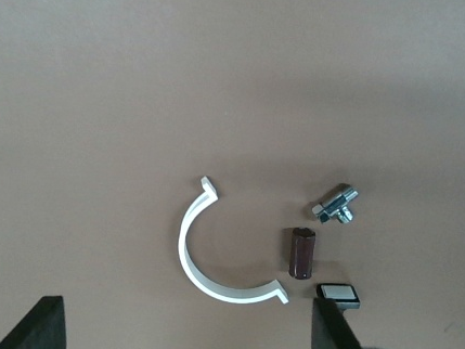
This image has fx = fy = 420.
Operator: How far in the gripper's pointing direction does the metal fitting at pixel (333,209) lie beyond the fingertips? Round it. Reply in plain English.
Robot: Along the tool axis, the metal fitting at pixel (333,209) sits beyond the tool tip by 36 centimeters.
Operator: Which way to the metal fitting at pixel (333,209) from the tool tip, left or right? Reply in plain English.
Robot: In the photo, the metal fitting at pixel (333,209) is found to the right of the gripper.
